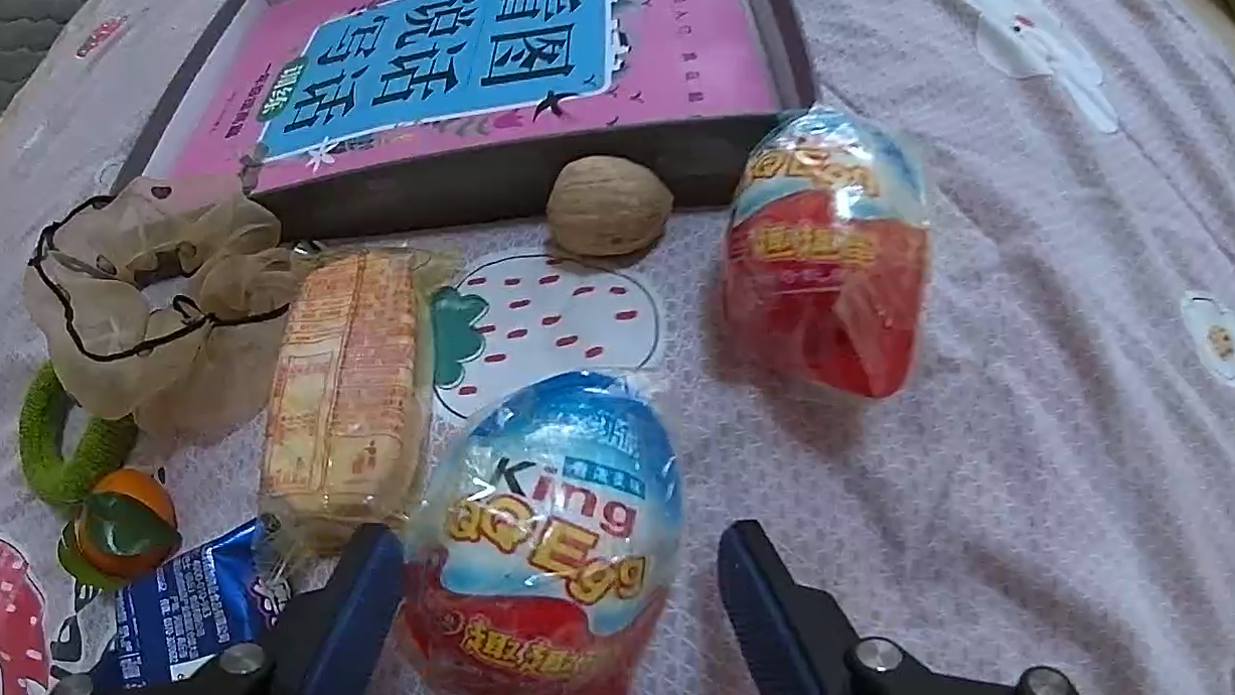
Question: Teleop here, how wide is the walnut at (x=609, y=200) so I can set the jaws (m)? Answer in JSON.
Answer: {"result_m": 0.036}

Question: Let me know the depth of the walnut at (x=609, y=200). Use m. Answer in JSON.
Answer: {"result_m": 0.163}

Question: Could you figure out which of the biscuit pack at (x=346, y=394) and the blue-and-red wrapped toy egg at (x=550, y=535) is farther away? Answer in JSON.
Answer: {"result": "biscuit pack"}

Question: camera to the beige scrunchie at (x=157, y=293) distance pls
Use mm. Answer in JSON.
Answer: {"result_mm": 178}

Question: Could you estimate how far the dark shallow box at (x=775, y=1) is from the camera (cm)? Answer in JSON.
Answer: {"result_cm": 19.2}

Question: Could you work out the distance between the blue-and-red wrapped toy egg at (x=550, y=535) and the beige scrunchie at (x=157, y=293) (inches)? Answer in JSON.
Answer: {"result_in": 6.6}

